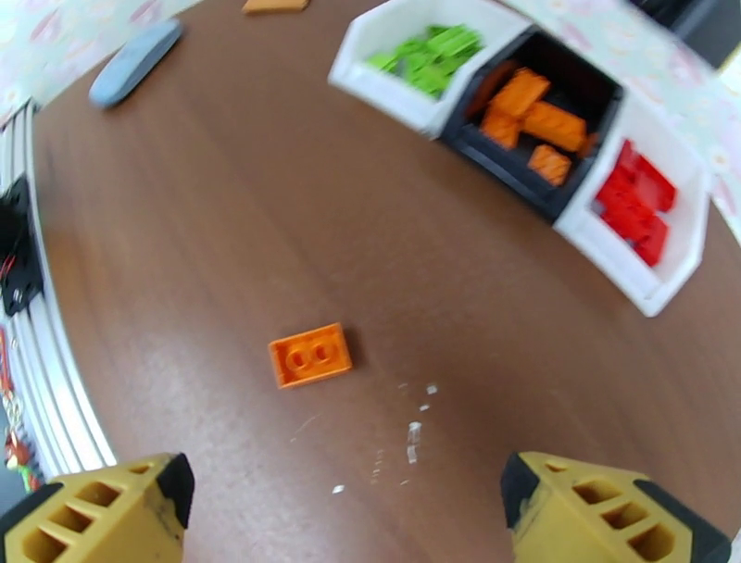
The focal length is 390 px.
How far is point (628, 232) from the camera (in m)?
0.271
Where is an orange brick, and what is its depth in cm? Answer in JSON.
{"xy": [526, 89], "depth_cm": 31.2}
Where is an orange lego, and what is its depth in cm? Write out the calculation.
Pixel: (309, 356)
Endpoints: (274, 367), (346, 346)
Size in the image = √((346 − 274)² + (367 − 346)²) = 75 px
Physical size ≈ 5.0 cm
Distance from the camera = focal length × physical size / size in the image = 390 × 5.0 / 75 = 26.0 cm
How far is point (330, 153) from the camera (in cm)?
33.1
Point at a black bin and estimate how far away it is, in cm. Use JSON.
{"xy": [583, 91], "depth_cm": 30.7}
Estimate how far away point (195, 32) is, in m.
0.411
